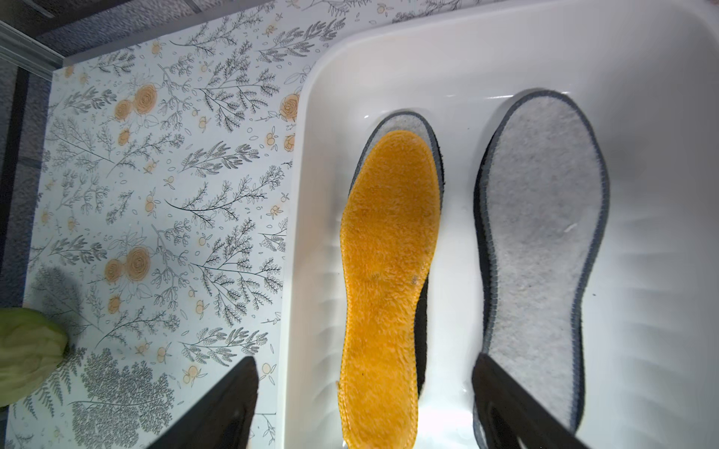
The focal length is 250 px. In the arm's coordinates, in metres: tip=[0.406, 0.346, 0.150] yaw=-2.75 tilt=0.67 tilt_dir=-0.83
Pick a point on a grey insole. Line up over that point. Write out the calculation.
Grey insole: pixel (543, 183)
Where the gripper would land: (397, 323)
Error right in the image ≈ 0.107 m
Error up in the image ≈ 0.095 m
Image right, in the arm's axes = (cos(yaw), sin(yaw)) = (cos(-2.75), sin(-2.75)) = (-0.924, -0.382)
Image up, in the arm's axes = (-sin(yaw), cos(yaw)) = (0.382, -0.924)
Move = error right * image right + error up * image up = 0.107 * (-0.924, -0.382) + 0.095 * (0.382, -0.924) = (-0.063, -0.129) m
Goal = tip + move = (0.406, 0.346) + (-0.063, -0.129) = (0.343, 0.217) m
Distance to move = sqrt((-0.063)^2 + (-0.129)^2) = 0.144 m
Lined up already (within 0.02 m)? 0.144 >= 0.02, so no
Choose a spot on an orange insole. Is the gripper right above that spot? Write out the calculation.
Orange insole: pixel (390, 217)
Where the gripper would land: (397, 323)
Error right in the image ≈ -0.005 m
Error up in the image ≈ 0.075 m
Image right, in the arm's axes = (cos(yaw), sin(yaw)) = (cos(-2.75), sin(-2.75)) = (-0.924, -0.382)
Image up, in the arm's axes = (-sin(yaw), cos(yaw)) = (0.382, -0.924)
Move = error right * image right + error up * image up = -0.005 * (-0.924, -0.382) + 0.075 * (0.382, -0.924) = (0.033, -0.067) m
Goal = tip + move = (0.406, 0.346) + (0.033, -0.067) = (0.439, 0.279) m
Distance to move = sqrt(0.033^2 + (-0.067)^2) = 0.075 m
Lined up (within 0.02 m)? 0.075 >= 0.02, so no
